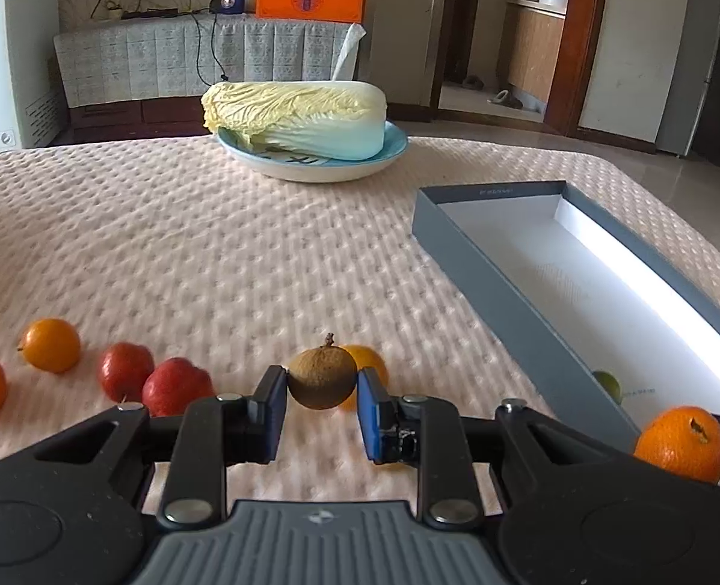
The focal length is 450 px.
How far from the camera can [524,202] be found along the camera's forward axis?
38.9cm

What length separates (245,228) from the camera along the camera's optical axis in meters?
0.342

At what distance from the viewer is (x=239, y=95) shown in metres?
0.414

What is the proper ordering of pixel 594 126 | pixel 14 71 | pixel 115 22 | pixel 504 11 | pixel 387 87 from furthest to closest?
pixel 504 11 > pixel 594 126 > pixel 387 87 > pixel 115 22 > pixel 14 71

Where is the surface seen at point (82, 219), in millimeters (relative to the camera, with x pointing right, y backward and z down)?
(-234, -324, -61)

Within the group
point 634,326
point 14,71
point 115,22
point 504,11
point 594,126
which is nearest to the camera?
point 634,326

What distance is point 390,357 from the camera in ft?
0.836

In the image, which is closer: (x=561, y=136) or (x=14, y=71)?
(x=14, y=71)

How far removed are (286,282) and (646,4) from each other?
2.986 m

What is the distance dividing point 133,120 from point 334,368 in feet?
5.832

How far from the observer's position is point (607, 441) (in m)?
0.192

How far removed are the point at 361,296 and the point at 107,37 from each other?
1.660 metres

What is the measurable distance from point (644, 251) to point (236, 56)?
157.6cm

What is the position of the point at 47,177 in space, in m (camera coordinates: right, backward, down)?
(-0.327, -0.378, -0.119)

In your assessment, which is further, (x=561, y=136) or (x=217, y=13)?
(x=561, y=136)

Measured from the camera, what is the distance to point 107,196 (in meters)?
0.360

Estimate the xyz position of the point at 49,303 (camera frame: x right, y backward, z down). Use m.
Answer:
(-0.205, -0.246, 0.009)

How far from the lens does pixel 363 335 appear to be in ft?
0.873

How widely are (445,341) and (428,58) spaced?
6.853 ft

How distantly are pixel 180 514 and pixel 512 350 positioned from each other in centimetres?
23.8

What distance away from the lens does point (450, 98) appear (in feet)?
8.826

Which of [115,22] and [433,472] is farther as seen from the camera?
[115,22]

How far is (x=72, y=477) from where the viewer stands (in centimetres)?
5.9
